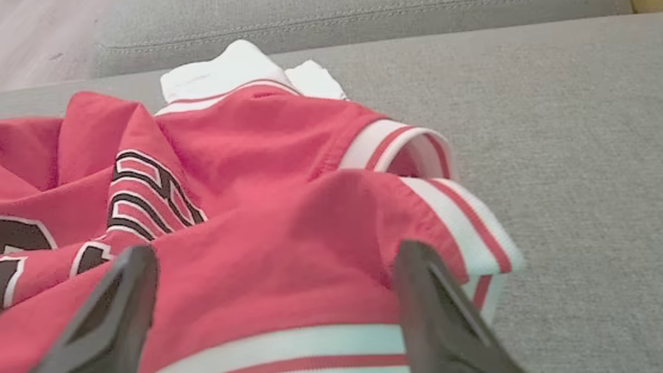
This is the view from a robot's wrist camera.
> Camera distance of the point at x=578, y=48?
392 mm
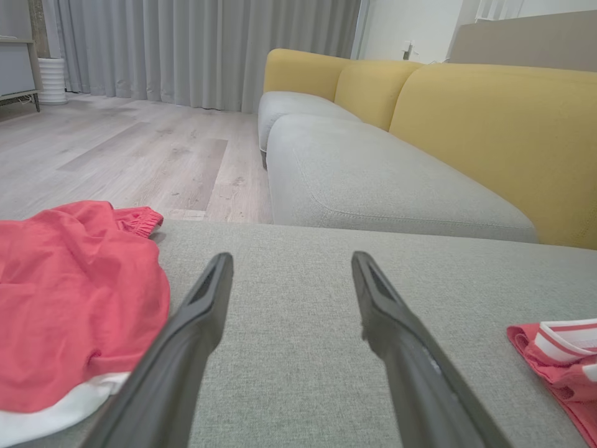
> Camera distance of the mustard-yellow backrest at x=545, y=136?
759 mm
